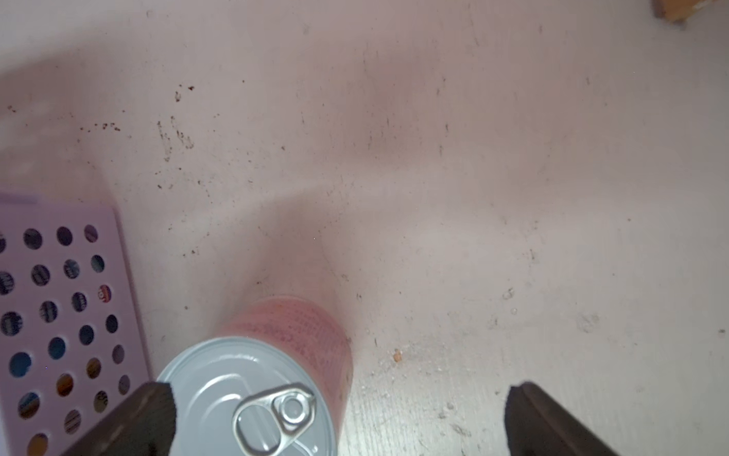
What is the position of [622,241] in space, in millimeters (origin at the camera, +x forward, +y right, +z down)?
(178, 127, 6)

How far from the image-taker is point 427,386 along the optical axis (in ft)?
0.616

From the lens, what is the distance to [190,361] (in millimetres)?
132

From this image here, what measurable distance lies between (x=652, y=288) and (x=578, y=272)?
0.034 m

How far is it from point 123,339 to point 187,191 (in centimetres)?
8.0

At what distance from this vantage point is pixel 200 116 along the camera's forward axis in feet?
0.613

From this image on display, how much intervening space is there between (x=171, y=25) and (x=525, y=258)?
227mm

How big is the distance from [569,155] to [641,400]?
0.385 ft

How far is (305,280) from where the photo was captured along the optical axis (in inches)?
7.42

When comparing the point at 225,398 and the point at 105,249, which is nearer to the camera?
the point at 225,398

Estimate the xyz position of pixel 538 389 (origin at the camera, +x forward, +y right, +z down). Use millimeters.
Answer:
(95, 45, 39)

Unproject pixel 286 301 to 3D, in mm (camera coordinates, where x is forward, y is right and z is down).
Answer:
(178, -41, 35)

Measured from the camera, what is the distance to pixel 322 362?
5.65 inches

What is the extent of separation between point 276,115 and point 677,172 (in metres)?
0.203

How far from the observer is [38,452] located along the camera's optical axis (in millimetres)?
127

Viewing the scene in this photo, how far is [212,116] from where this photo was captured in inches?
7.34

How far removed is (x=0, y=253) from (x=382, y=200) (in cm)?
16.1

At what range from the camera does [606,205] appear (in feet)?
0.583

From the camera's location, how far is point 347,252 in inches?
7.33
